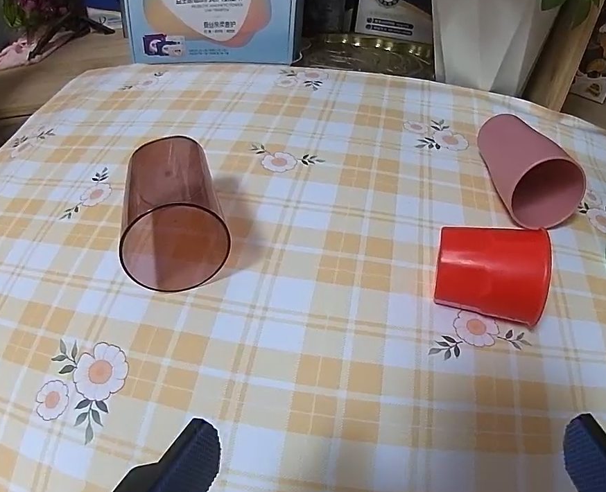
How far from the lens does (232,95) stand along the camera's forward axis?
0.474m

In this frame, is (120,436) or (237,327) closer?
(120,436)

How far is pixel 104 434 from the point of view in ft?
0.686

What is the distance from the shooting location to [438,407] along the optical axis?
22.1cm

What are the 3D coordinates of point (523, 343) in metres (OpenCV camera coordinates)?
(0.144, 0.063, 0.248)

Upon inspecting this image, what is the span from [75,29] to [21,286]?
784mm

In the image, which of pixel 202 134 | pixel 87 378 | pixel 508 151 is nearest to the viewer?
pixel 87 378

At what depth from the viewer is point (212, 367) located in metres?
0.240

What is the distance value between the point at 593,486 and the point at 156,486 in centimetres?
10.1

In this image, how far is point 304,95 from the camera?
1.554 feet

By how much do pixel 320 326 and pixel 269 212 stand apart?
111 mm

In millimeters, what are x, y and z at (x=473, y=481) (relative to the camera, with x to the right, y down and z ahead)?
(87, 125, 188)

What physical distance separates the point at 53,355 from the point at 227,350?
0.124 metres

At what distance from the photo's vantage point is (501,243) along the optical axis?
234 millimetres

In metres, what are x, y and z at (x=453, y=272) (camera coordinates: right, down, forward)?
(0.088, 0.015, 0.240)

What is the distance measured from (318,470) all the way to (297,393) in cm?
4.6

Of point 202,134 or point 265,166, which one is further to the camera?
point 202,134

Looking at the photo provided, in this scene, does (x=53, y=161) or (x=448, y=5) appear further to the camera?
(x=448, y=5)

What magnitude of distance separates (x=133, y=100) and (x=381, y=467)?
47.7 centimetres

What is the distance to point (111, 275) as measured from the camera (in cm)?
28.9

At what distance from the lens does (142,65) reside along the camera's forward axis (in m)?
0.559

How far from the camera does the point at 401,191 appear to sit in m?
0.353

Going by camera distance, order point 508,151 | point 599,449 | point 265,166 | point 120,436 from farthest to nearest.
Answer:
point 265,166 > point 508,151 > point 120,436 > point 599,449
